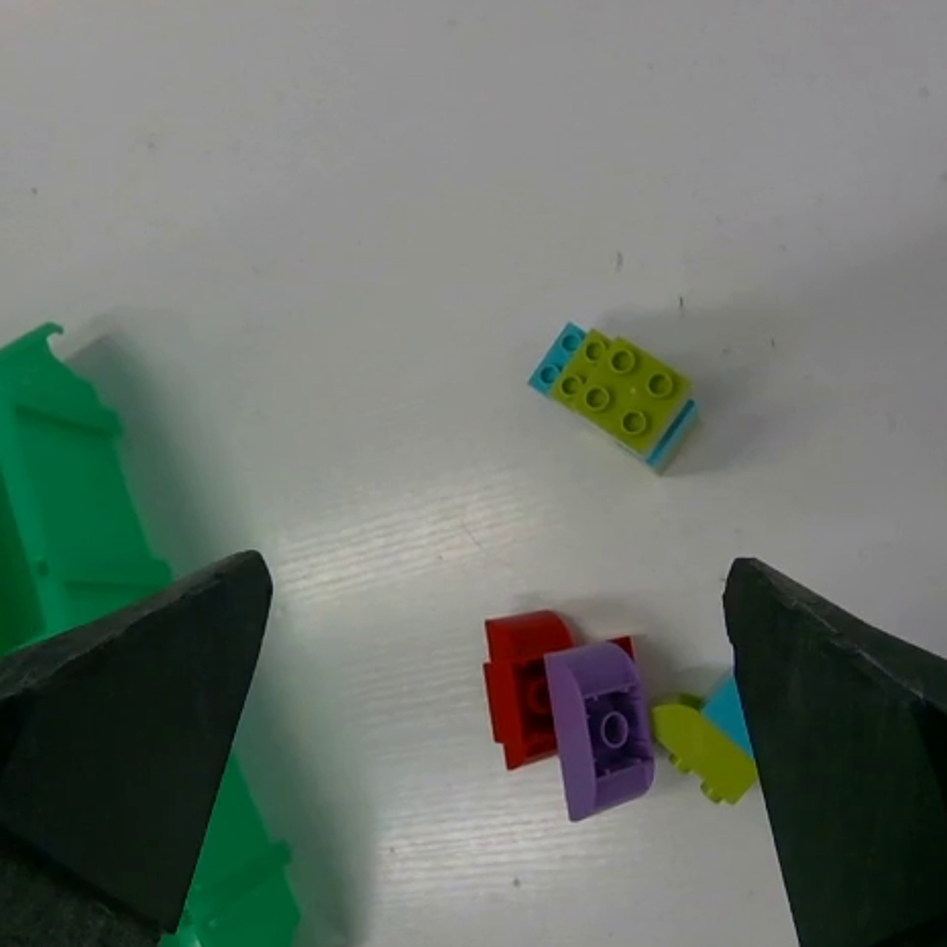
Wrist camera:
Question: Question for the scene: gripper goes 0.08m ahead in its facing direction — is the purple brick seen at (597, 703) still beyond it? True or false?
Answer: false

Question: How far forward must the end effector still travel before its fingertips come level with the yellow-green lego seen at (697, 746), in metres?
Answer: 0.037m in the pointing direction.

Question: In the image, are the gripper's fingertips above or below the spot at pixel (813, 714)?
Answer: In the image, the gripper's fingertips are above the spot at pixel (813, 714).

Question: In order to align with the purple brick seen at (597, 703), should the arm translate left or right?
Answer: That's right.

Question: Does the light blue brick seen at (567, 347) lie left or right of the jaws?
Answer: Right, that's it.

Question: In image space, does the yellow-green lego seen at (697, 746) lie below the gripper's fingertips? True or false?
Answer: True.

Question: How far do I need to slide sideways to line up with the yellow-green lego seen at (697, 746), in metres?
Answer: Maybe 0.073m to the right.

